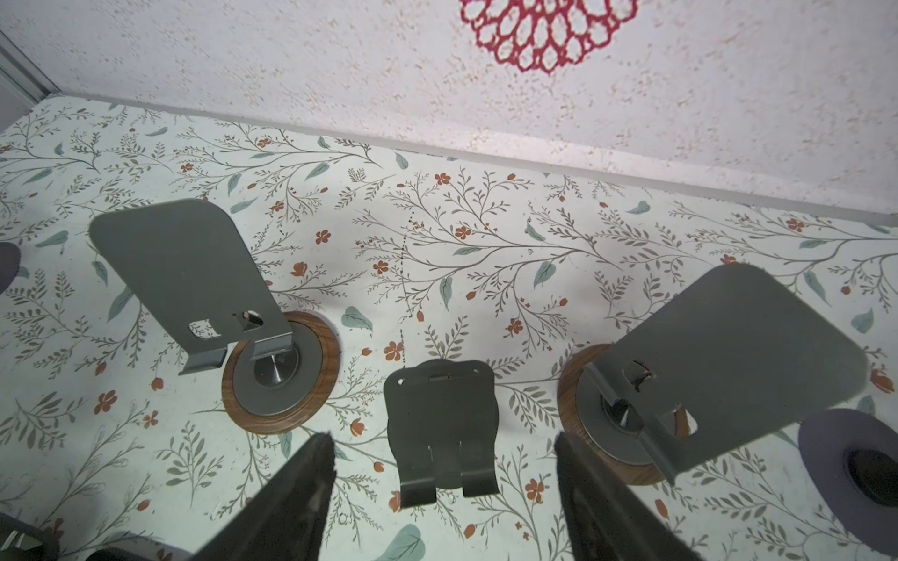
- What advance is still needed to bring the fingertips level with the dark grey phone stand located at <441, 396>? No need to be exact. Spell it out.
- Six centimetres.
